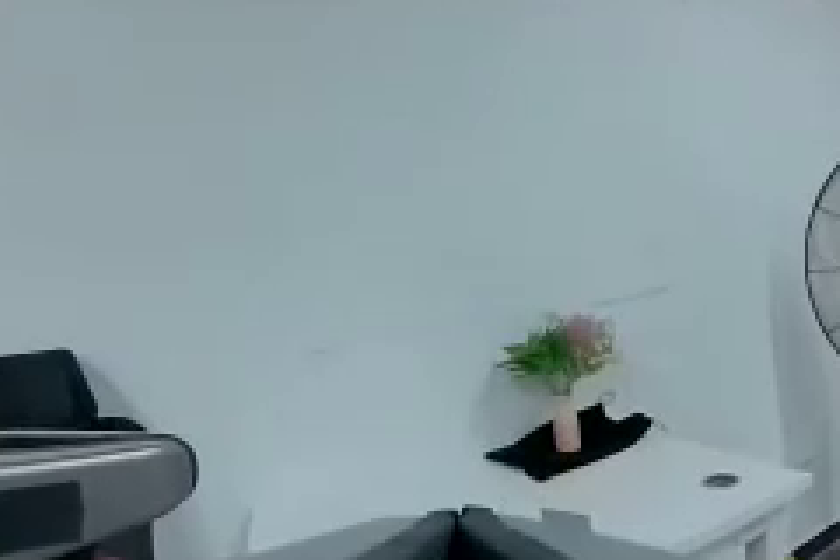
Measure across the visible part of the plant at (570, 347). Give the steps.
True size ~ 22.1 cm
Endpoints: (523, 380), (606, 322)
Size in pixels = sqrt((606 - 523)**2 + (380 - 322)**2) = 101 px
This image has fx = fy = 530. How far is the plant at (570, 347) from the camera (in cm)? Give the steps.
Distance from the camera = focal length * true size / size in pixels = 530 * 22.1 / 101 = 116.0 cm
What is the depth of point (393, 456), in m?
1.106
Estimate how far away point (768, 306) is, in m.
1.542
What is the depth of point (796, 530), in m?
1.519
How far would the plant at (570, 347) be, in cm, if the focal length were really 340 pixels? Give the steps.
Distance from the camera = focal length * true size / size in pixels = 340 * 22.1 / 101 = 74.4 cm
